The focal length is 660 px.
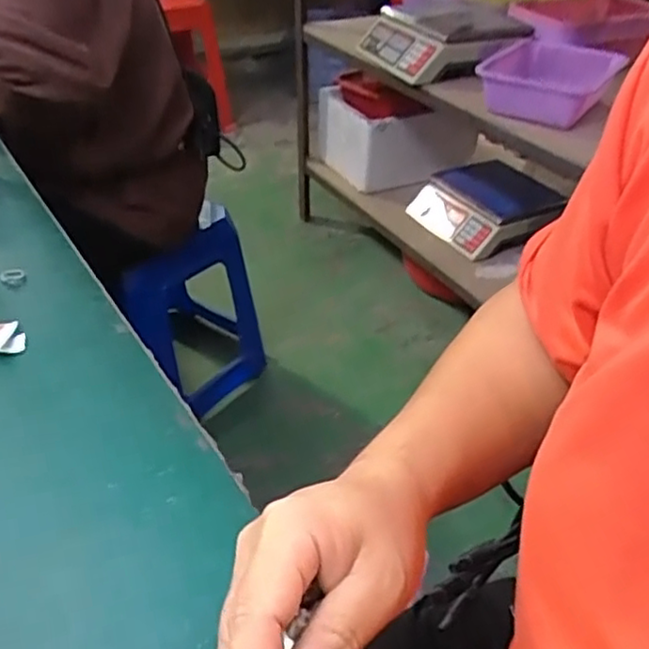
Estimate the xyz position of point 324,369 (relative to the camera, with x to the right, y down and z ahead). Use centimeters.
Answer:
(0.1, 10.0, 148.0)

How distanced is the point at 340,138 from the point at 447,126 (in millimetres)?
259

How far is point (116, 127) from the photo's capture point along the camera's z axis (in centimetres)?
95.0

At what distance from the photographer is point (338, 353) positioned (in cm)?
151.5

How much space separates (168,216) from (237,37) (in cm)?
121.4

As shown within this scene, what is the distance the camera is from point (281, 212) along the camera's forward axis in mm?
1832

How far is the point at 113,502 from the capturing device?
388mm

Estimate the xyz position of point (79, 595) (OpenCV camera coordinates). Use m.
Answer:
(-0.128, 0.141, 0.345)

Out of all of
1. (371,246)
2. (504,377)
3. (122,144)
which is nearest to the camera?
(504,377)

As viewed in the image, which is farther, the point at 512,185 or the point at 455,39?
the point at 512,185

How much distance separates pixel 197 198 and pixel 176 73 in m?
0.237

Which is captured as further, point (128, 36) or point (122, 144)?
point (122, 144)

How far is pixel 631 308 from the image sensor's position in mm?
243

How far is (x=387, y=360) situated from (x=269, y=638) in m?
1.310

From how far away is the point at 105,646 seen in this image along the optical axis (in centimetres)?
32.5

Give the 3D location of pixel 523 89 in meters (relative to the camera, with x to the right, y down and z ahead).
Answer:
(0.343, -0.405, 1.150)

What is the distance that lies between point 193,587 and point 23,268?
0.349 metres

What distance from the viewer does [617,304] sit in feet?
0.826

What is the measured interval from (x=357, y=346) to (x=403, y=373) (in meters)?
0.123

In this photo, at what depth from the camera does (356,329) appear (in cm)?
157.5

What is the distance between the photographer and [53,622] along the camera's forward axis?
33.3cm

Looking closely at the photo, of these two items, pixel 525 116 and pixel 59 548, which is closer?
pixel 59 548

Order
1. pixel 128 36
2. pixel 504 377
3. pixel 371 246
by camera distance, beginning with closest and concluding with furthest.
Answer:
1. pixel 504 377
2. pixel 128 36
3. pixel 371 246
